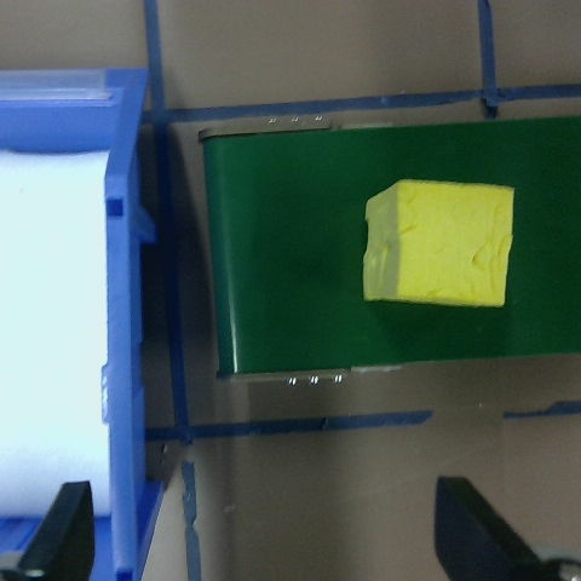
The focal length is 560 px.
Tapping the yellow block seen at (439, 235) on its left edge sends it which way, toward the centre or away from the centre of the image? Away from the centre
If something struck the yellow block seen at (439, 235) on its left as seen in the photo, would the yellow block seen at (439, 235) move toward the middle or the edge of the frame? The edge
